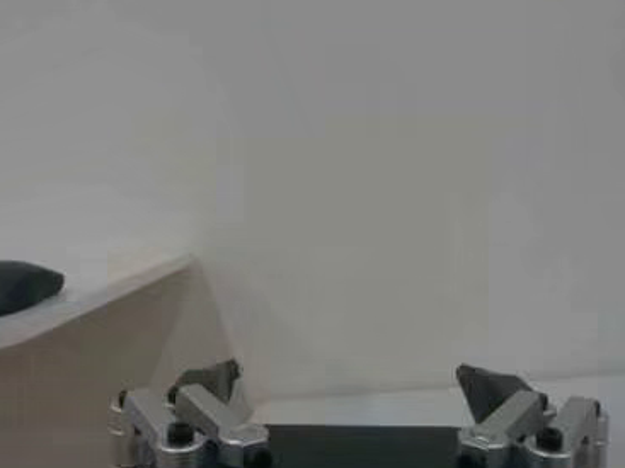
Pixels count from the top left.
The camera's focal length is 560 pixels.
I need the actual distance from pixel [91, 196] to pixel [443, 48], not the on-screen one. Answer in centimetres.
about 48.4 centimetres
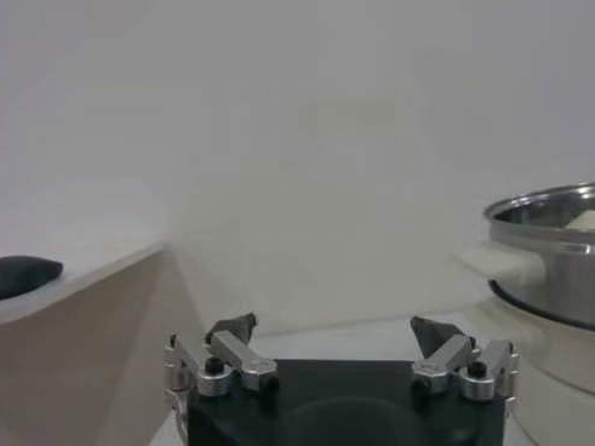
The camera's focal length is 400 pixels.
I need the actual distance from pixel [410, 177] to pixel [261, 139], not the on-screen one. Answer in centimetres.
about 26.1 centimetres
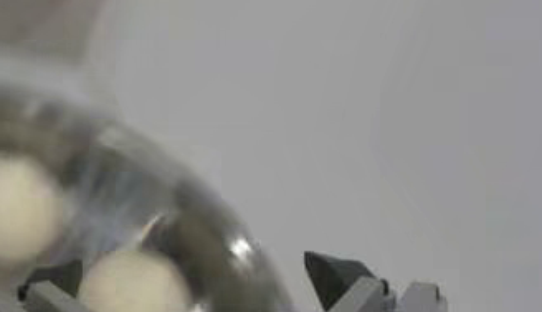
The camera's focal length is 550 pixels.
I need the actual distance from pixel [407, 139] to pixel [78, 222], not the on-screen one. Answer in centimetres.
about 30.3 centimetres
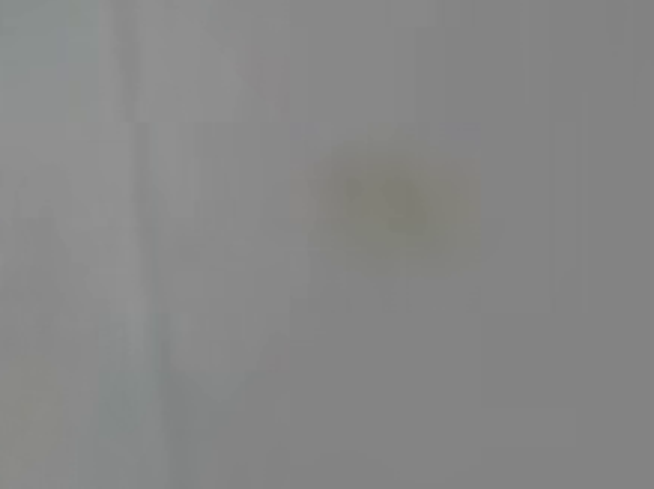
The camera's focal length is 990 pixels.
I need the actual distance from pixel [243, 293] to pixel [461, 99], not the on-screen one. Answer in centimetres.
about 14.9 centimetres
